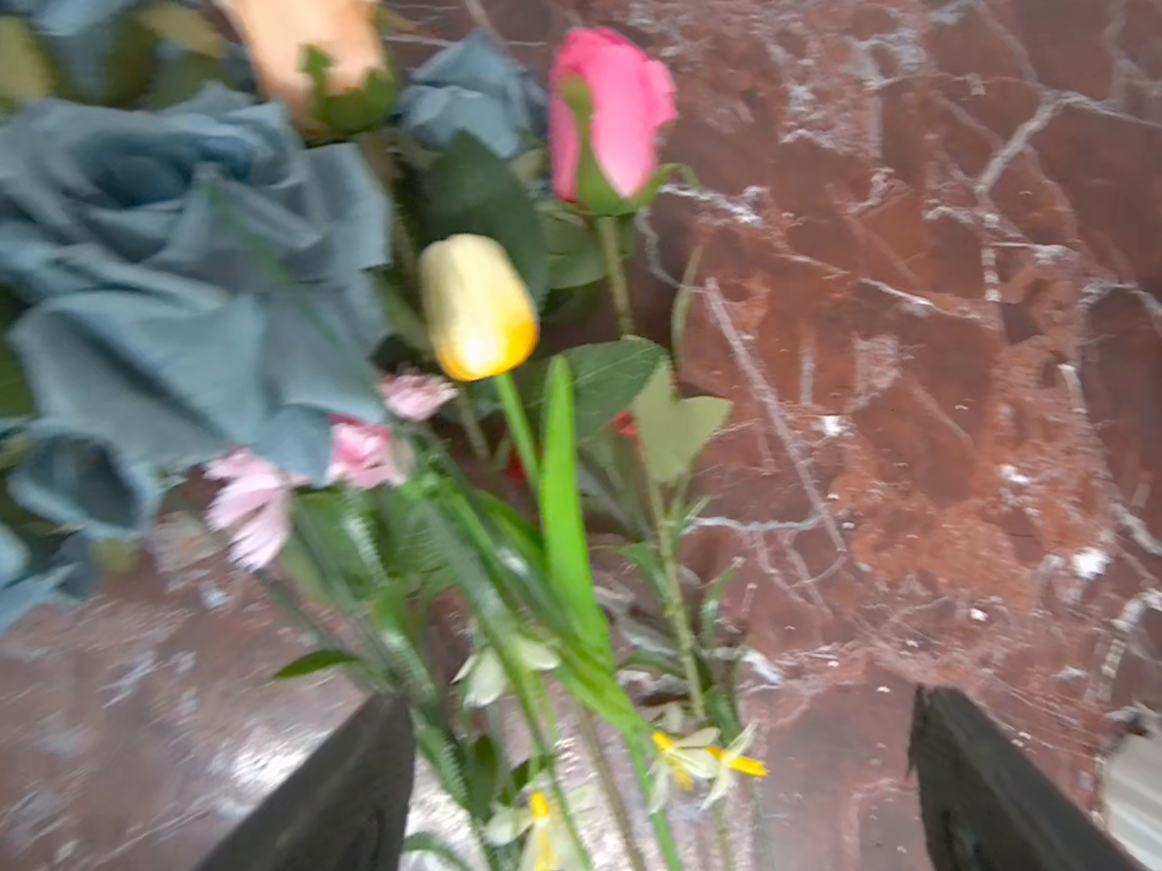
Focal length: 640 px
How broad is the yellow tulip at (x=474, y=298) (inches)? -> 1.3 inches
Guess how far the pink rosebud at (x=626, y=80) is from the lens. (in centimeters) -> The depth is 21.8 centimeters.
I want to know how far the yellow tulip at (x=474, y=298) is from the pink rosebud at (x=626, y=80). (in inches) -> My estimate is 3.4 inches.
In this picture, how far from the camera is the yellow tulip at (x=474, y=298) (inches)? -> Approximately 7.9 inches.
